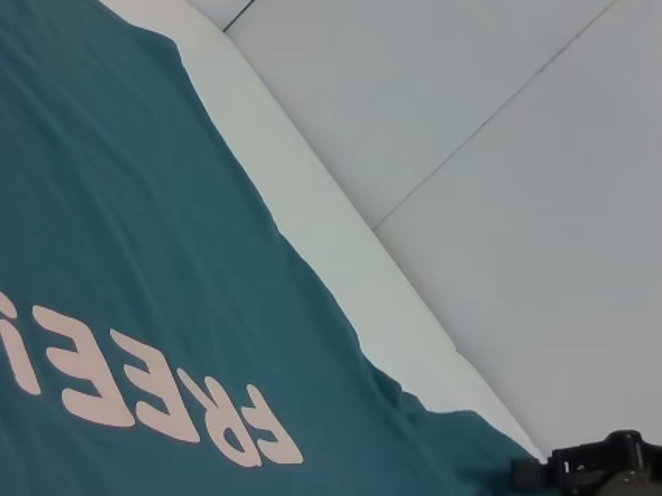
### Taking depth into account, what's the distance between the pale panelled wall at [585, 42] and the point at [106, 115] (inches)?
23.3 inches.

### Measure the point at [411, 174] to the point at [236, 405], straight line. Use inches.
26.1 inches.

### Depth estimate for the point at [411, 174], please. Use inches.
41.4 inches.

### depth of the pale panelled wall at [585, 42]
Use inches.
38.8 inches.

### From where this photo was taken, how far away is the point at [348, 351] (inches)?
23.4 inches.

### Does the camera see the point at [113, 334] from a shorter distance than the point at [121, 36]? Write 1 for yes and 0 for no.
1

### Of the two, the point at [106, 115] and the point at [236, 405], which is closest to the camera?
The point at [236, 405].

